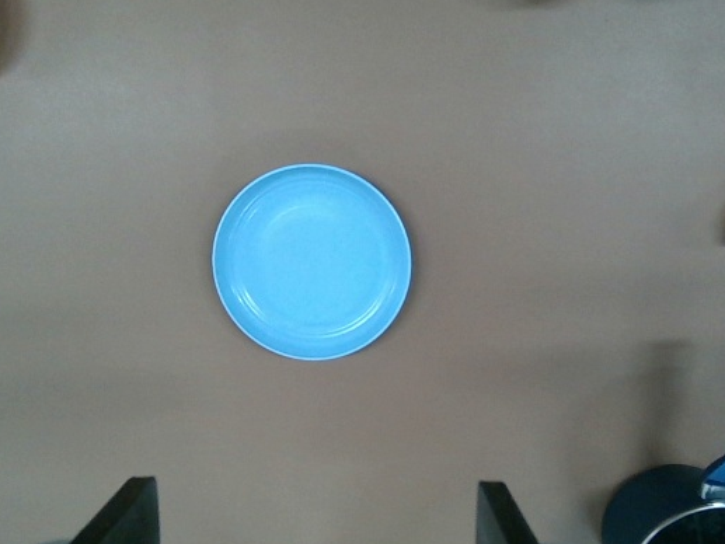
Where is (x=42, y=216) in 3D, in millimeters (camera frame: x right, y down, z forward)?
(-335, -58, 564)

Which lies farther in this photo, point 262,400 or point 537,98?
point 262,400

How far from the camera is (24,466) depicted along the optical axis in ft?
2.037

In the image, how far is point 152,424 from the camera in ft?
1.994

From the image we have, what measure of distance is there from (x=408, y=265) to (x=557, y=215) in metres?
0.161

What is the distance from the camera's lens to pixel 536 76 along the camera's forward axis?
0.532 metres

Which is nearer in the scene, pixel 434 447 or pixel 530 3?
pixel 530 3

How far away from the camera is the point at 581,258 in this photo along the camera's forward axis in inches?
22.24

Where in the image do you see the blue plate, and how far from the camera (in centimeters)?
[312,261], 56.3 centimeters

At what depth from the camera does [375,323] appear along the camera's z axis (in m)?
0.565

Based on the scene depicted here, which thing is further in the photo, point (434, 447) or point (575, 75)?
point (434, 447)

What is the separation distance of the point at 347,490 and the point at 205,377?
0.209m

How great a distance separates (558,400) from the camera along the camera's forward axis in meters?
0.595

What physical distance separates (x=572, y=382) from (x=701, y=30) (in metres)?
0.368

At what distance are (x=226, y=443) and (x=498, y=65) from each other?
49.5 centimetres

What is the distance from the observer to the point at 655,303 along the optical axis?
22.55 inches

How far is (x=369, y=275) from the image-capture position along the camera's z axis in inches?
22.18

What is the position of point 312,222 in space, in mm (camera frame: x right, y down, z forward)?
(-52, -50, 555)
